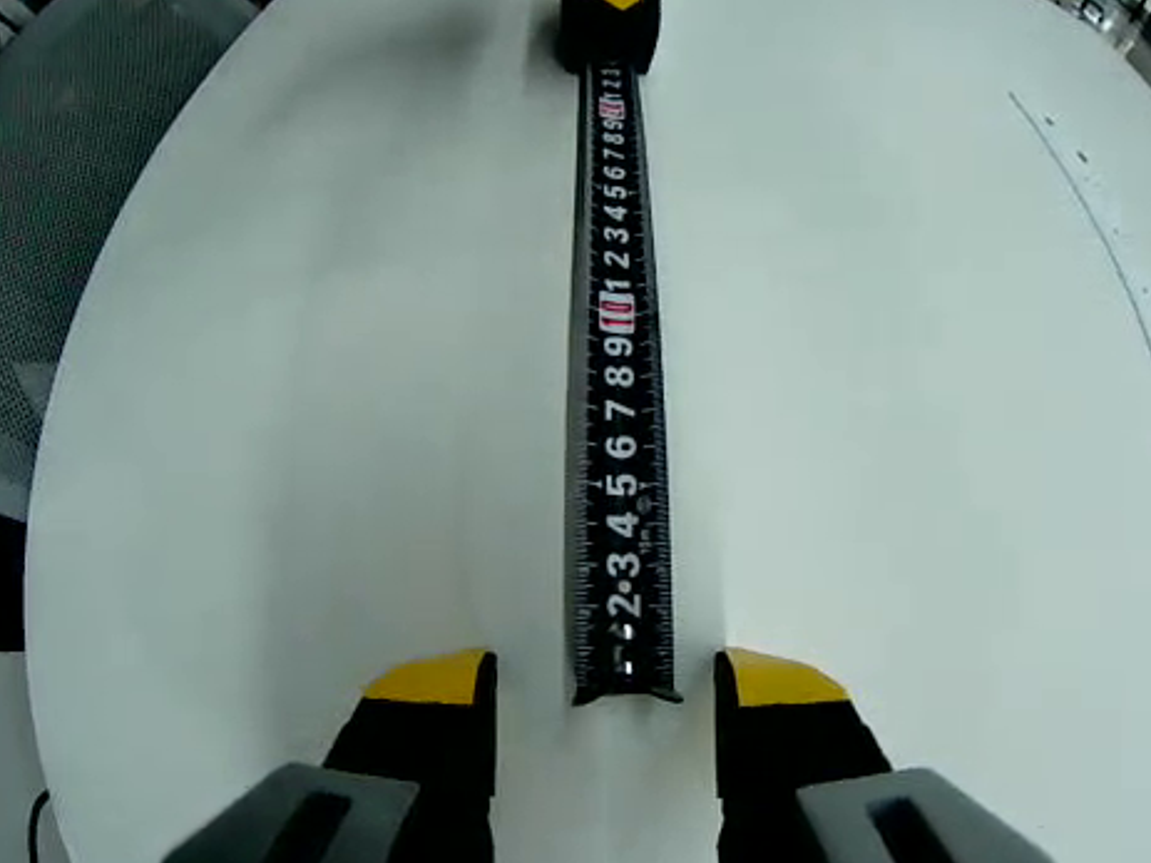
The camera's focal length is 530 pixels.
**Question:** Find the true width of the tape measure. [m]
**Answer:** 0.024 metres.

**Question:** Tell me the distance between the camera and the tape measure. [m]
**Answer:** 0.116 metres.

